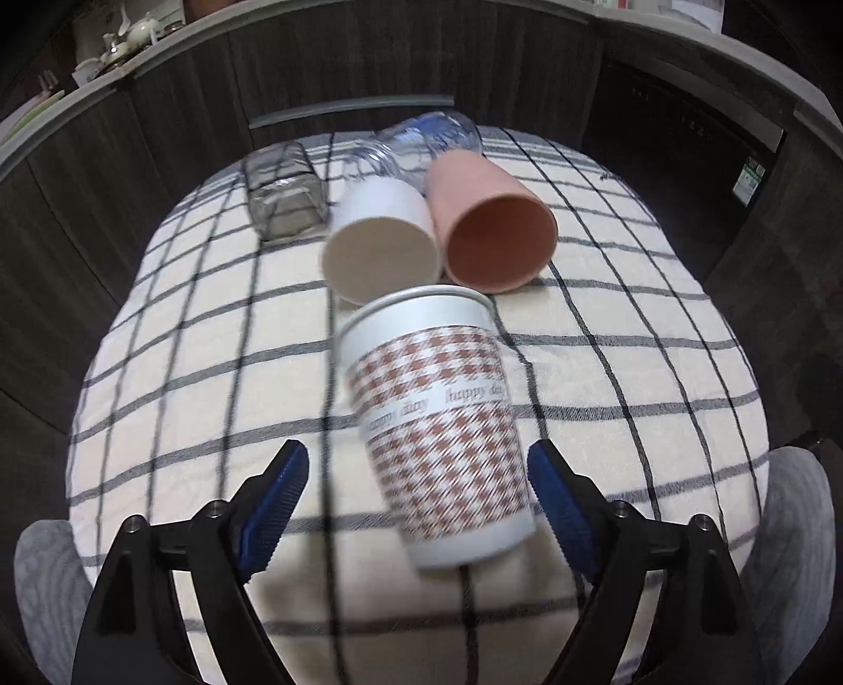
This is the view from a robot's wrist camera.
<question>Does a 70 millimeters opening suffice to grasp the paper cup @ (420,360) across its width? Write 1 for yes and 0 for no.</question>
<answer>1</answer>
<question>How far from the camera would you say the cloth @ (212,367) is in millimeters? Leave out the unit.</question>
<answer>179</answer>
